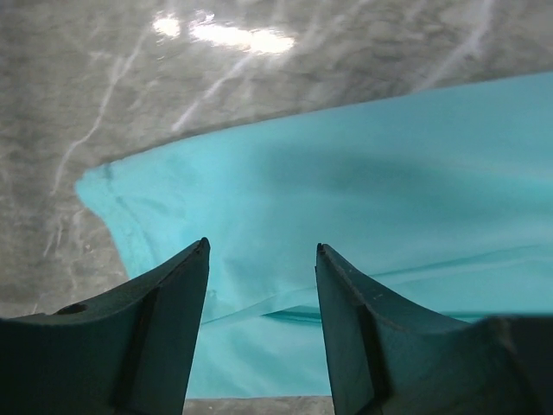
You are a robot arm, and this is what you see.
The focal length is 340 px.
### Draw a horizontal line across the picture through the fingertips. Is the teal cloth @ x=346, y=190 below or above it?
Above.

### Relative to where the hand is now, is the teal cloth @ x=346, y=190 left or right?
Right.

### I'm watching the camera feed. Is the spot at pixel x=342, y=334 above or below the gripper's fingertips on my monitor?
Below.

